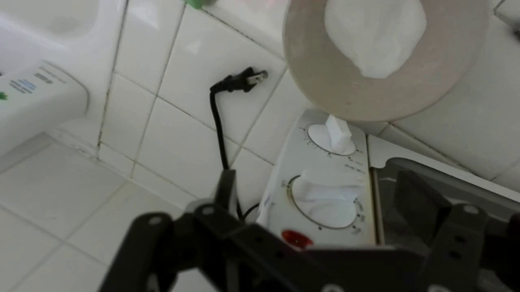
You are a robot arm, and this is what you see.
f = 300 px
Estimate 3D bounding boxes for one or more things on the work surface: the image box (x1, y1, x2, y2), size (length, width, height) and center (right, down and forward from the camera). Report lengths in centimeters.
1. black power plug: [210, 67, 268, 93]; [5.9, 1.8, 2.3]; [-2.2, -6.4, 29.1] cm

